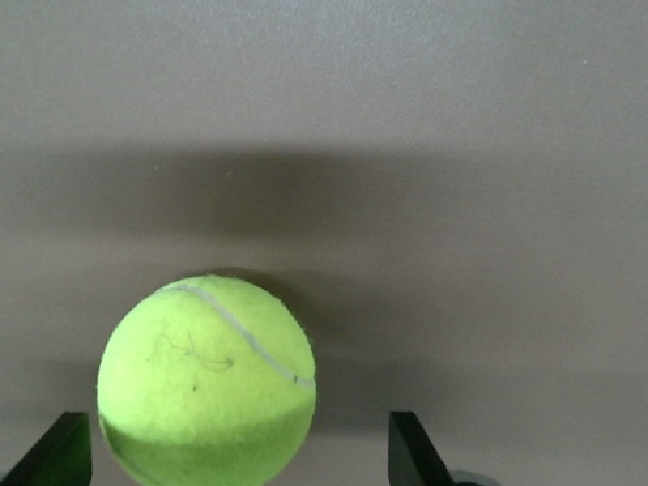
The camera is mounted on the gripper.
(1) Robot, how far are your fingertips from the tennis ball? Use cm. Leave out the unit.
Solution: 4.2
